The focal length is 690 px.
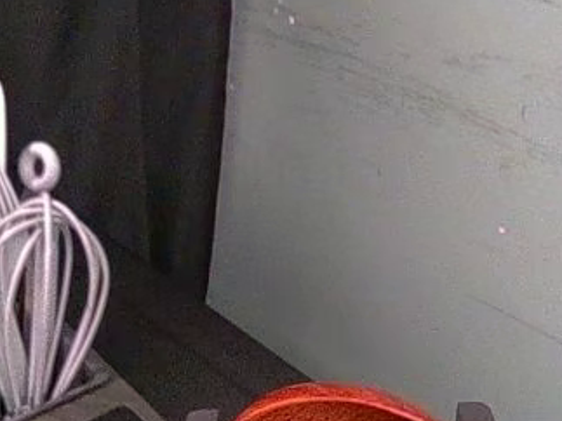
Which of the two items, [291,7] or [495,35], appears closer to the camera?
[495,35]

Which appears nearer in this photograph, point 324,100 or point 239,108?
point 324,100

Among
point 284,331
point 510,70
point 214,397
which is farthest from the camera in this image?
point 284,331

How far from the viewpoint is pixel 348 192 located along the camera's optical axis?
2.762ft

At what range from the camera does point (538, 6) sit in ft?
2.062

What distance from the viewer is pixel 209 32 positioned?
0.855m

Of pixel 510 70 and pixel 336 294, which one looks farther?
pixel 336 294

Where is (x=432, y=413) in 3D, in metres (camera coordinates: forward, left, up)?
(0.855, -0.187, -0.250)

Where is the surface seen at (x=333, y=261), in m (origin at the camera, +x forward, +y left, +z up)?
(0.892, -0.068, -0.066)

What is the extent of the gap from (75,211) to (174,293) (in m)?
0.383

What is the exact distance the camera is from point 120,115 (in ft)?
2.984

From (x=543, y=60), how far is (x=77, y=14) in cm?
53.4

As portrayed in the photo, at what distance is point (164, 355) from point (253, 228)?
1.433 feet

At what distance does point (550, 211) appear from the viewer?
67.8cm

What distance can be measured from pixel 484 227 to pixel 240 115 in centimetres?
36.5

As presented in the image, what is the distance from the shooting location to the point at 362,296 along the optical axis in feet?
2.873

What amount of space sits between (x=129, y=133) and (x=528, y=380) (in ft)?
1.907

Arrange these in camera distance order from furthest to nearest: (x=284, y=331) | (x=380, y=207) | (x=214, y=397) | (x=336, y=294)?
1. (x=284, y=331)
2. (x=336, y=294)
3. (x=380, y=207)
4. (x=214, y=397)

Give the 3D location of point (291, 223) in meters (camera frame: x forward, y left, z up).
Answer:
(0.920, -0.014, -0.017)

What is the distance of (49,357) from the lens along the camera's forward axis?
10.66 inches

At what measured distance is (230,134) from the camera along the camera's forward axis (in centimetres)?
95.0

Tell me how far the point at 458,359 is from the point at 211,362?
37.3 cm

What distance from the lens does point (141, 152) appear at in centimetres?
93.5
